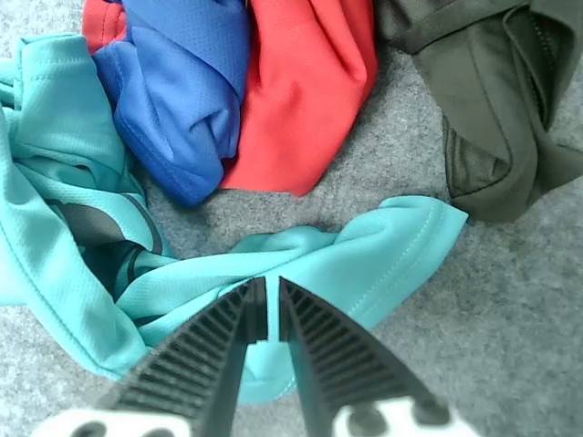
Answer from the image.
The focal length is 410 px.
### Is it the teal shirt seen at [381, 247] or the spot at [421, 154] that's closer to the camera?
the teal shirt seen at [381, 247]

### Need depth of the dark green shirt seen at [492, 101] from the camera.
The camera is 16.3 centimeters from the dark green shirt seen at [492, 101].

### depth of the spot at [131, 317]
Somewhere near 18.1 centimeters.

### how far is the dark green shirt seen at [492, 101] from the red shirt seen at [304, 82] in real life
Just about 7.4 centimeters.

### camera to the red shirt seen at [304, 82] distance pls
Roughly 16.6 centimeters.

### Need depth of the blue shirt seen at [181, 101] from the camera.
15.5 centimeters from the camera.

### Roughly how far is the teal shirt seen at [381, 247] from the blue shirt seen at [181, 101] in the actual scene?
Around 9.7 centimeters.

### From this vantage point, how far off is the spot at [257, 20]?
Maybe 15.5 centimeters.

